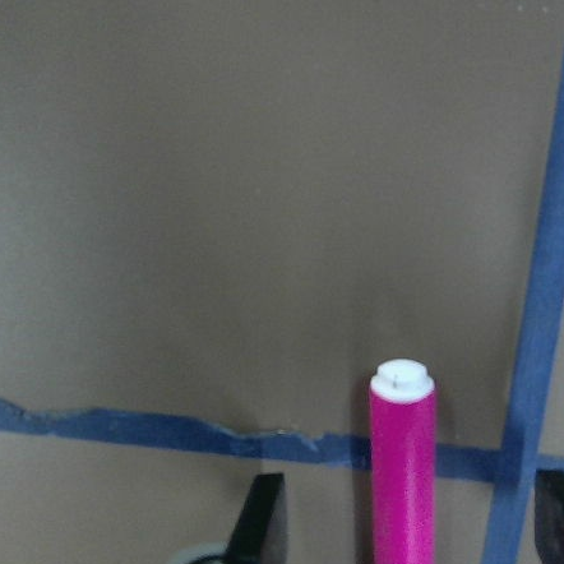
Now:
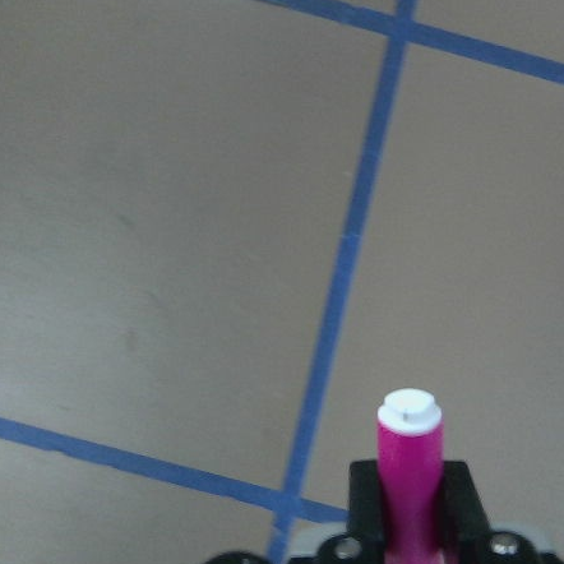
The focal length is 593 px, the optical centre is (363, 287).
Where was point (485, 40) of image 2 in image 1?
out of view
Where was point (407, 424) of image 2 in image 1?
moved
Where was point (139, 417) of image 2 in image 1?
out of view
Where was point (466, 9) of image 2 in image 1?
out of view
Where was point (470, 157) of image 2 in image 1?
out of view
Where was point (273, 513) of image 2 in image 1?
out of view
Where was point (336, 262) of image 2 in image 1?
out of view
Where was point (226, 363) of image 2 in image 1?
out of view
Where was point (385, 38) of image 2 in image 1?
out of view
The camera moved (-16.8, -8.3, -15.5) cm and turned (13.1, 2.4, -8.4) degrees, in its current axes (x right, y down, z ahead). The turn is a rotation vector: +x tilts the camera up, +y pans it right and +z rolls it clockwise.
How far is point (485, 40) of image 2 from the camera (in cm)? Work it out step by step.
Match in image 1: out of view, so can't triangulate
Depth by eye ≈ 28.6 cm
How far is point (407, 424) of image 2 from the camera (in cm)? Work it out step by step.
Match in image 1: it moved, so can't triangulate
Depth by eye ≈ 13.9 cm
